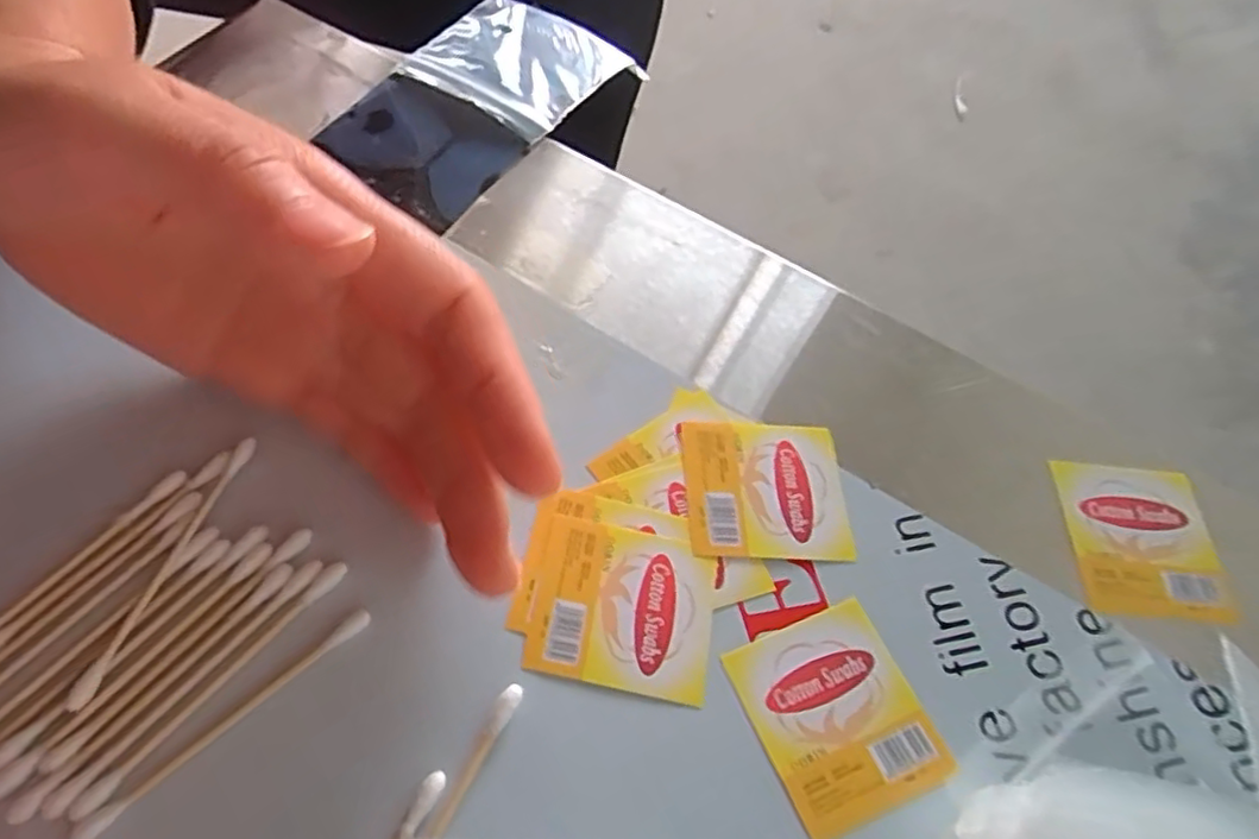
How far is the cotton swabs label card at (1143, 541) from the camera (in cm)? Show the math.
Opposite edges: (1048, 462), (1237, 621)
Actual size ≈ 6.5 cm
Size in pixels = sqrt((1237 - 1048)^2 + (621 - 462)^2) = 247 px
Focal length ≈ 730 px
Depth = focal length * actual size / size in pixels = 730 * 6.5 / 247 = 19.2 cm
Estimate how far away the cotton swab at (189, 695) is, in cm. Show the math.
Opposite edges: (286, 563), (72, 838)
Actual size ≈ 7.8 cm
Size in pixels = sqrt((286 - 72)^2 + (838 - 563)^2) = 348 px
Depth = focal length * actual size / size in pixels = 730 * 7.8 / 348 = 16.4 cm
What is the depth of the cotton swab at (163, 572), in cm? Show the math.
Opposite edges: (253, 438), (68, 711)
Actual size ≈ 7.9 cm
Size in pixels = sqrt((253 - 68)^2 + (711 - 438)^2) = 330 px
Depth = focal length * actual size / size in pixels = 730 * 7.9 / 330 = 17.5 cm
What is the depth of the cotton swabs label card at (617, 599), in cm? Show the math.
Opposite edges: (531, 591), (712, 630)
Actual size ≈ 4.5 cm
Size in pixels = sqrt((712 - 531)^2 + (630 - 591)^2) = 185 px
Depth = focal length * actual size / size in pixels = 730 * 4.5 / 185 = 17.8 cm
